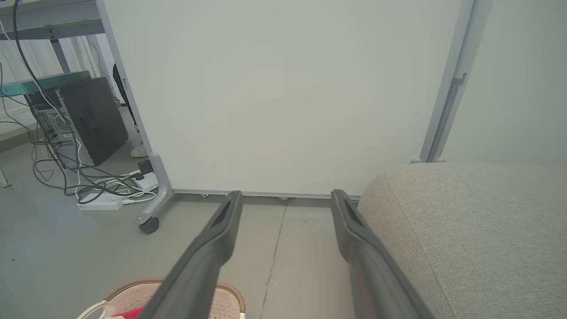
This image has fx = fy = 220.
<question>How far away from the viewer does the partition panel near (284, 88) sit? I need it in centimetres.</question>
<answer>around 66.0 centimeters</answer>
<question>depth of the spot at pixel (75, 99)
I need it in centimetres.</question>
<answer>around 113.6 centimeters</answer>
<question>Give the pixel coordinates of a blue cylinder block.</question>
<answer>This photo doesn't show any blue cylinder block.</answer>
